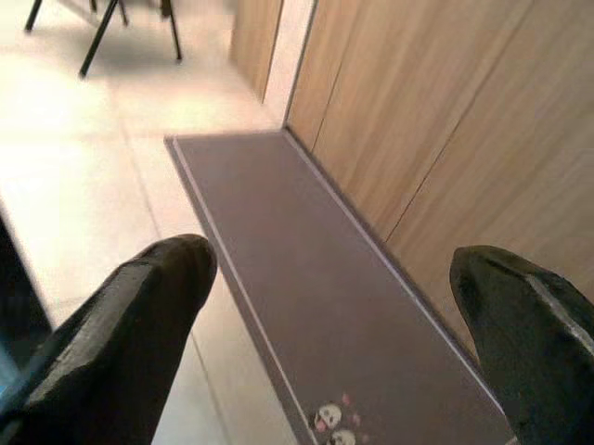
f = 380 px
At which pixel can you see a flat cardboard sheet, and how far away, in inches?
I can't tell, because I don't see any flat cardboard sheet.

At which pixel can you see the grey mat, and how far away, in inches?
<316, 307>, 37 inches

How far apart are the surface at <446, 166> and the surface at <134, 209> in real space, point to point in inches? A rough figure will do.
33 inches

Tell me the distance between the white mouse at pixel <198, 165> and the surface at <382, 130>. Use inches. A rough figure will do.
I can't spot any white mouse.

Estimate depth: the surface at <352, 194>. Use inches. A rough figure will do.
49 inches

